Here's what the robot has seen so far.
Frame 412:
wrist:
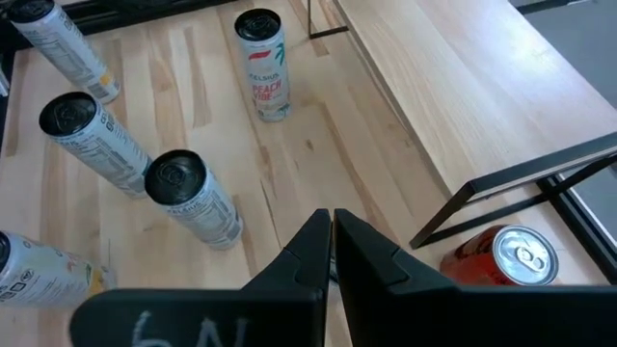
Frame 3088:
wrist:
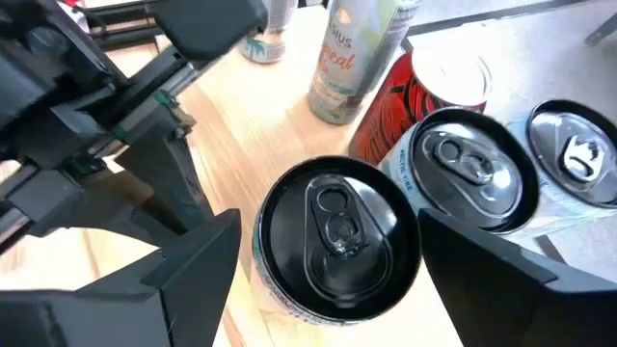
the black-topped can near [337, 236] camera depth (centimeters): 10.1
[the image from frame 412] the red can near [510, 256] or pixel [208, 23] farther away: pixel [208, 23]
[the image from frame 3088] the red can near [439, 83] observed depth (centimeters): 18.3
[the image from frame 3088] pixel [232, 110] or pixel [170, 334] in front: pixel [170, 334]
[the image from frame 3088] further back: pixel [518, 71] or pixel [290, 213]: pixel [518, 71]
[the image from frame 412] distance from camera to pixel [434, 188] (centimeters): 42.8
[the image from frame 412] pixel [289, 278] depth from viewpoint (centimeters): 6.1
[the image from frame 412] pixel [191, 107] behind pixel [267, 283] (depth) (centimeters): 44.2
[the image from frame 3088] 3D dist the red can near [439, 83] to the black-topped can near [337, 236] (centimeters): 12.9
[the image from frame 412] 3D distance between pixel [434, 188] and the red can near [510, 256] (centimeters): 16.0
